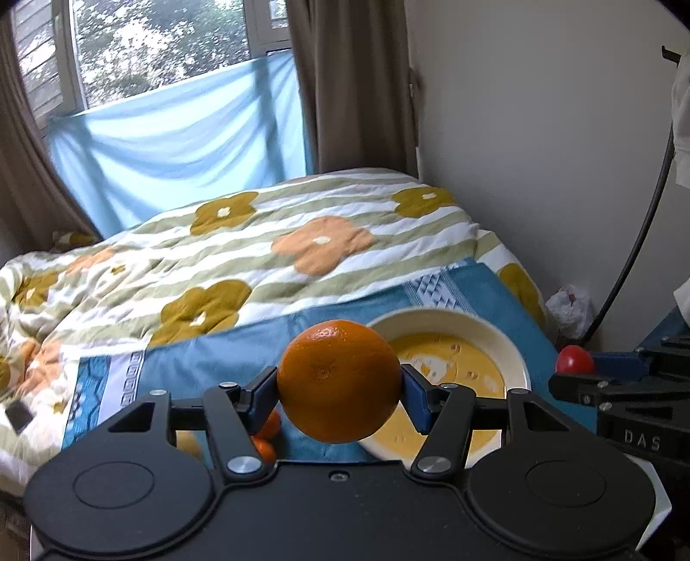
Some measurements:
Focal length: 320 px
Between the surface at (503,221) and the surface at (469,286), the object deeper in the scene is the surface at (503,221).
distance from the surface at (401,391) to the surface at (455,48) is roughly 49.7 in
Measured from the camera, the farther of the surface at (401,391) and the surface at (427,238) is the surface at (427,238).
The estimated depth of the surface at (455,48) from the camera is 33.6 in.
The range from the camera to the surface at (511,128) is 31.7 in.
